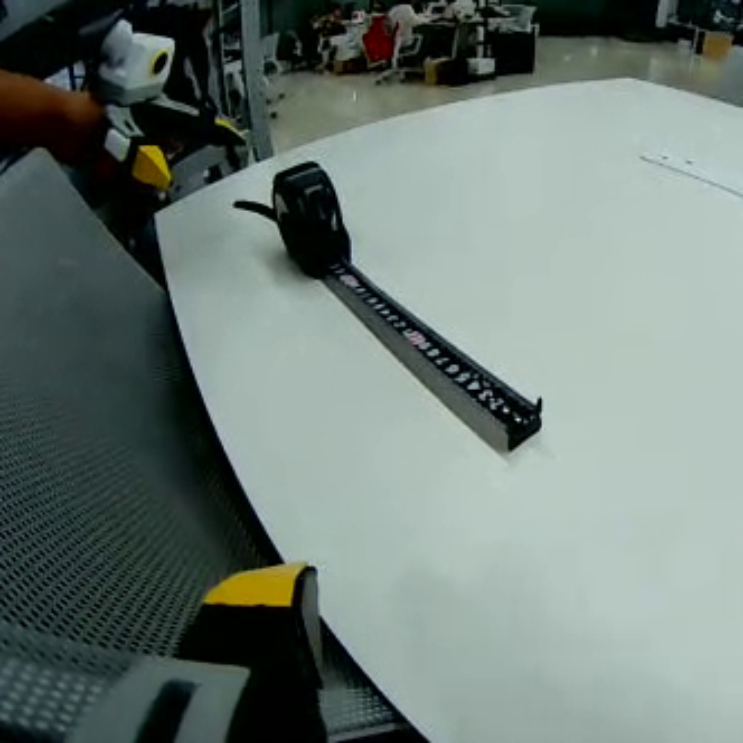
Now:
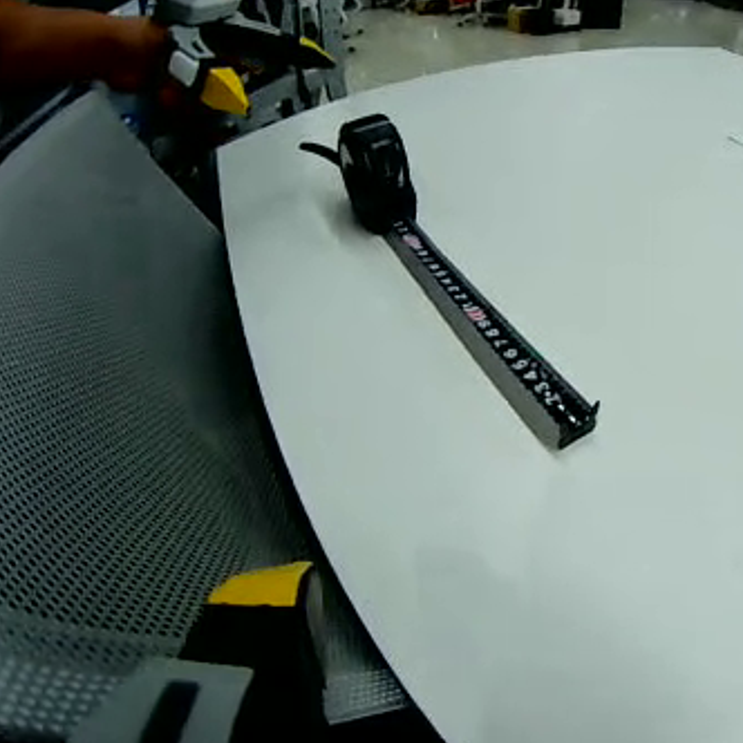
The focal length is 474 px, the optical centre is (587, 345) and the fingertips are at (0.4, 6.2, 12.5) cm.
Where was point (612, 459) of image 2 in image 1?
[563, 460]
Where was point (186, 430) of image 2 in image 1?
[146, 465]
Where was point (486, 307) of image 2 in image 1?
[425, 331]
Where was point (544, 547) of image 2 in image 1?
[507, 546]
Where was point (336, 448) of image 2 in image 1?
[293, 474]
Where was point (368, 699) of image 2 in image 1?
[360, 717]
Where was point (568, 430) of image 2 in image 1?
[516, 431]
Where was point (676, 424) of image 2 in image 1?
[620, 418]
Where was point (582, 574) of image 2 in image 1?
[549, 567]
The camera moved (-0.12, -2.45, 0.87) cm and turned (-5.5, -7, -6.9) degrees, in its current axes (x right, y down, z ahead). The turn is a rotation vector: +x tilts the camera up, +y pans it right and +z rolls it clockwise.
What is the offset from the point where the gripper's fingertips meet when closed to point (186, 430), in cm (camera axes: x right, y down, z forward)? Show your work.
Same point in image 1: (146, 465)
Lens distortion: large, but it has little effect on this depth
With the camera's turn undone = (146, 465) rotated by (5.5, 7, 6.9) degrees = (241, 364)
Parallax in y = 364 - 430 = -66 px
Pixels from centre = 364 - 345 = 19 px
Depth = (focal length · move down - pixels from centre · move ahead) / parallax = (474 · (-2.45) - 19 · 0.87) / (-66) = (-1161.3 - 16.53) / (-66) = -1177.83 / (-66) = 17.8 cm
Right of the camera ≈ -20.9 cm
Down from the camera ≈ 4.5 cm
Offset = (right, down, depth) - fingertips = (-20.9, 4.5, 17.8) - (0.4, 6.2, 12.5) = (-21.3, -1.7, 5.3) cm
If I closed now, would that point be between the fingertips? no
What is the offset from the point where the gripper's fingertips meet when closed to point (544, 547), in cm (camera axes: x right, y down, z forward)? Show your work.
Same point in image 1: (507, 546)
Lens distortion: large, but it has little effect on this depth
With the camera's turn undone = (507, 546) rotated by (5.5, 7, 6.9) degrees = (548, 485)
Parallax in y = 485 - 547 = -62 px
Pixels from centre = 485 - 345 = 140 px
Depth = (focal length · move down - pixels from centre · move ahead) / parallax = (474 · (-2.45) - 140 · 0.87) / (-62) = (-1161.3 - 121.8) / (-62) = -1283.1 / (-62) = 20.7 cm
Right of the camera ≈ -2.0 cm
Down from the camera ≈ 9.4 cm
Offset = (right, down, depth) - fingertips = (-2.0, 9.4, 20.7) - (0.4, 6.2, 12.5) = (-2.4, 3.2, 8.2) cm
If I closed now, would that point be between the fingertips? no
